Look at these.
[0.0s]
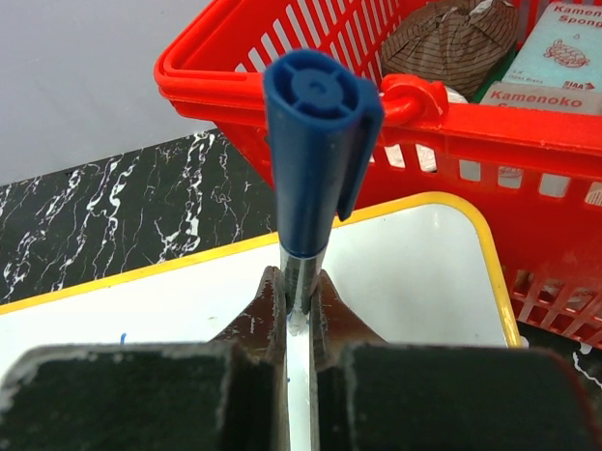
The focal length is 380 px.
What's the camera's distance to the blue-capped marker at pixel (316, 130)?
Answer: About 4.7 cm.
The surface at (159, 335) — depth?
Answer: About 21.4 cm.
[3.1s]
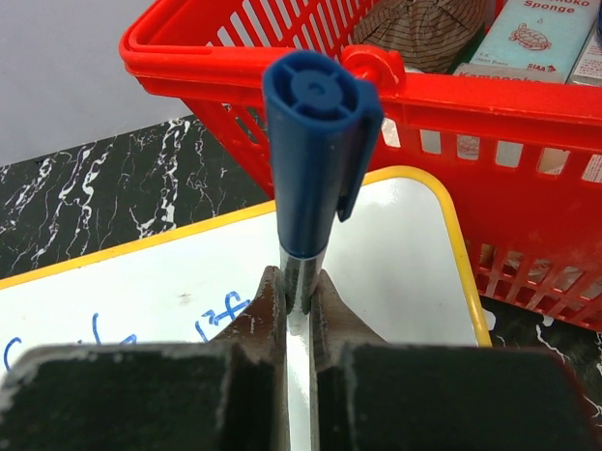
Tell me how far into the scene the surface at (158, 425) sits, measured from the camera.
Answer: About 3.0 cm.
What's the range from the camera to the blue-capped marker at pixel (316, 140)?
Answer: About 4.8 cm.
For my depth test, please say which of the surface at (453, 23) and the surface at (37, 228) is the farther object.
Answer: The surface at (37, 228).
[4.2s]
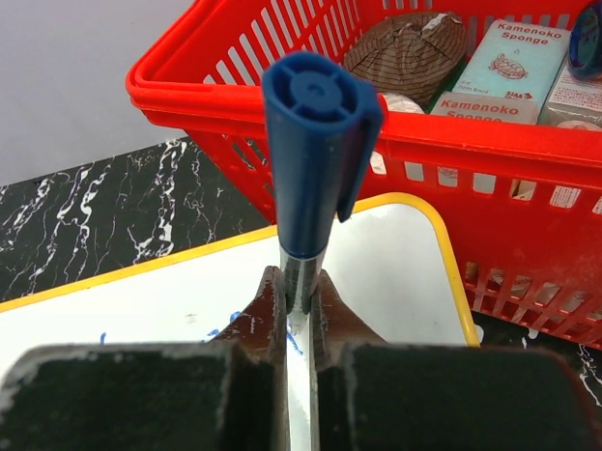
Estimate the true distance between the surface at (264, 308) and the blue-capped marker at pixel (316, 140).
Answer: About 6.5 cm.
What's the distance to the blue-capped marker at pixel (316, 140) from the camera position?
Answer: About 4.8 cm.
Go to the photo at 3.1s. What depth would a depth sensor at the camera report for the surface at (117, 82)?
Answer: About 52.0 cm.
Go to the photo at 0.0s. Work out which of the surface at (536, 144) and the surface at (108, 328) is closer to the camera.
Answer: The surface at (536, 144).
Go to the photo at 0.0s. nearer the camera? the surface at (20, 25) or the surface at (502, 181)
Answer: The surface at (502, 181).
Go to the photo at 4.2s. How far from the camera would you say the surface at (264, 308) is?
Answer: About 10.2 cm.
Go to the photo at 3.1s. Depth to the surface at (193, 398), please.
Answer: About 3.5 cm.
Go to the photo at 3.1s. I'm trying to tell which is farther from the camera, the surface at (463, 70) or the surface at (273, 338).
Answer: The surface at (463, 70).
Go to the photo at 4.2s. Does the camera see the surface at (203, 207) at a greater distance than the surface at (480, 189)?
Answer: Yes.
